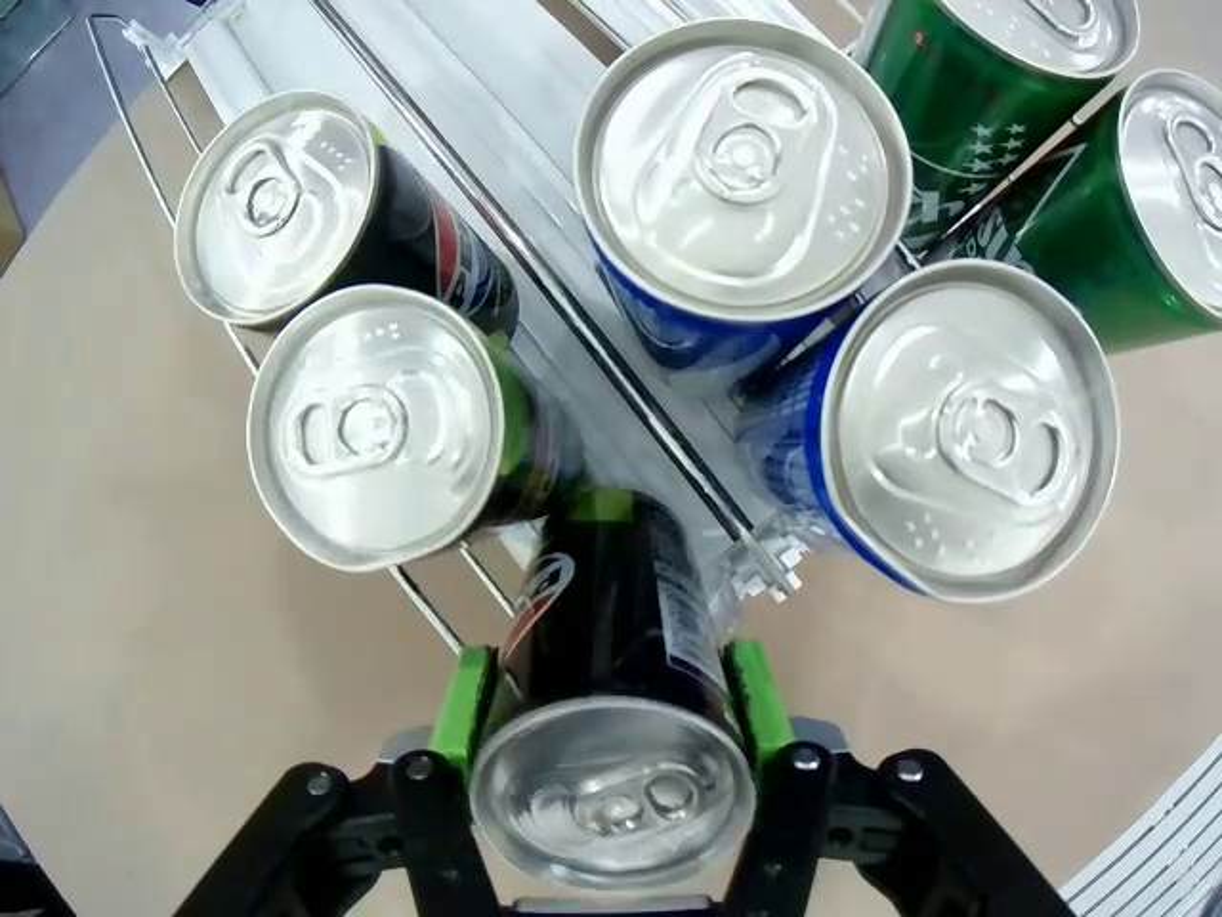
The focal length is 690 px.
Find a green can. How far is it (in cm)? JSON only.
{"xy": [982, 77], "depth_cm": 9.9}
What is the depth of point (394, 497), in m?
0.117
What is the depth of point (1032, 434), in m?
0.093
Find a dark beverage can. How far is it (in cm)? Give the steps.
Location: (401, 434)
Edges: (357, 286), (446, 545)
Apparent size = sqrt((446 - 357)^2 + (545 - 286)^2) = 274 px
Real size: about 4.8 cm
Distance from the camera = focal length * real size / apparent size = 690 * 4.8 / 274 = 12.1 cm
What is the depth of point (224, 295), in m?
0.121
